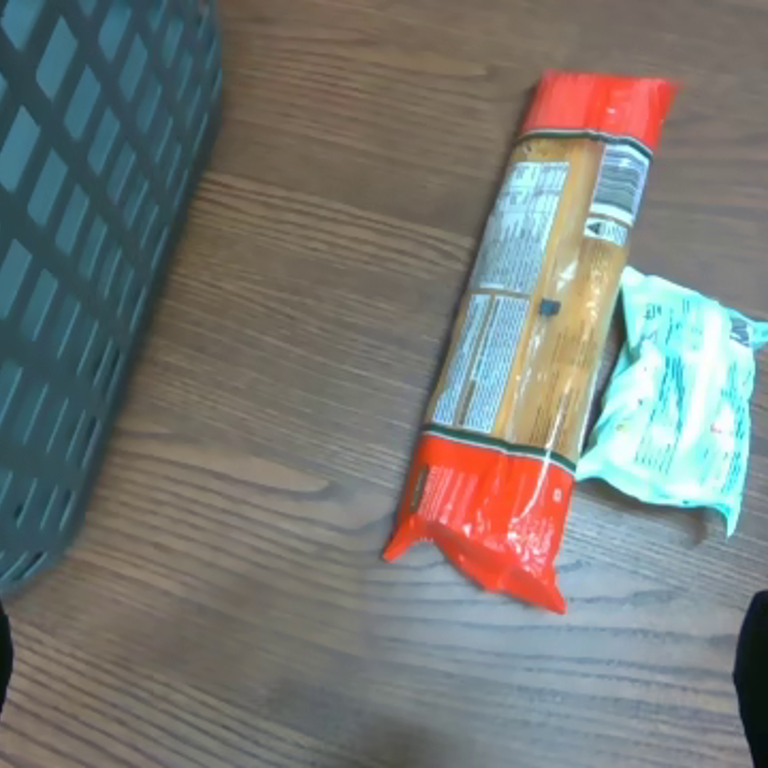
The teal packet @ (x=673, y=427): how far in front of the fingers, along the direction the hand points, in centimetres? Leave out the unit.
22.3
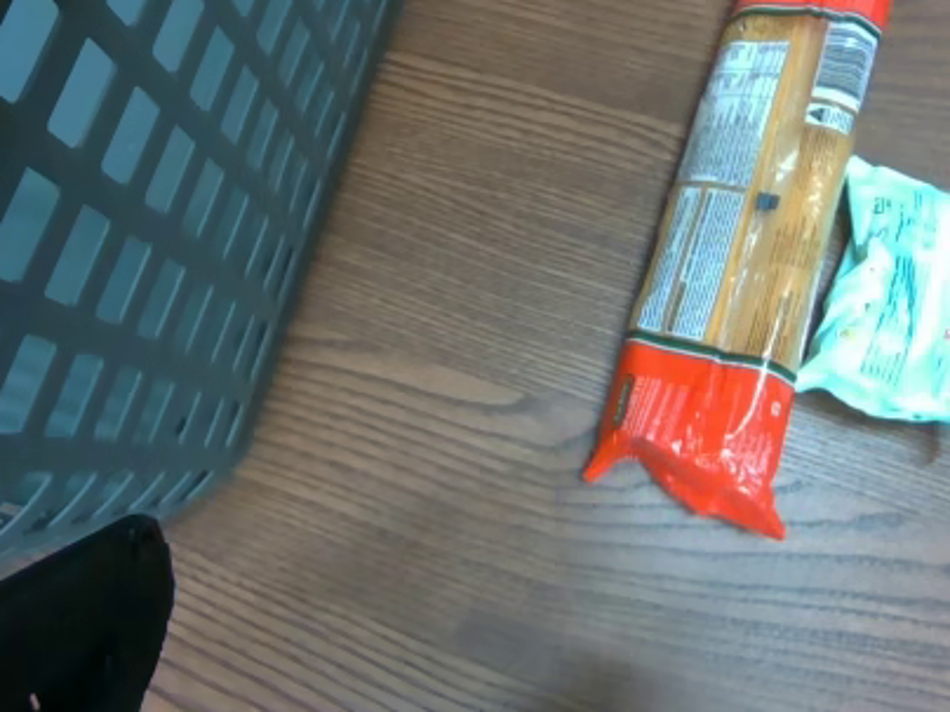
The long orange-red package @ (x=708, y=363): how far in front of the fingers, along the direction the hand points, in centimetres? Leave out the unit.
21.4
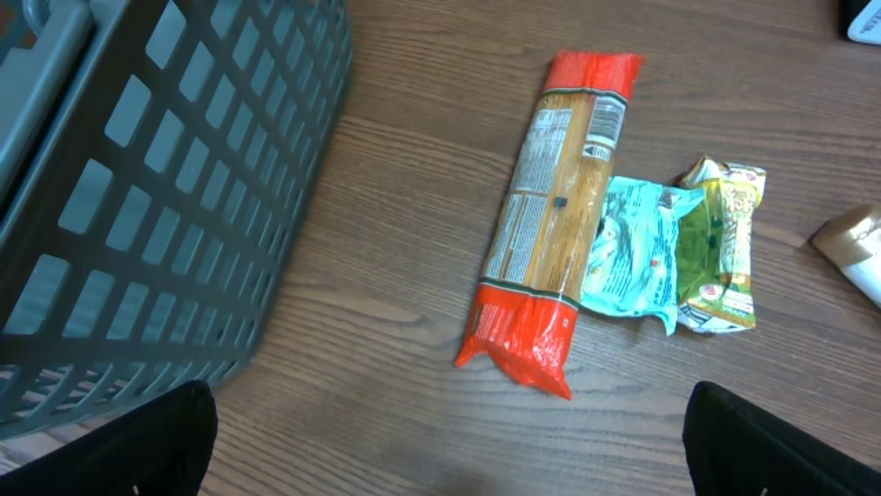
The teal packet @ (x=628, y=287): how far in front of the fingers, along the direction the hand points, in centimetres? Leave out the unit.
21.9
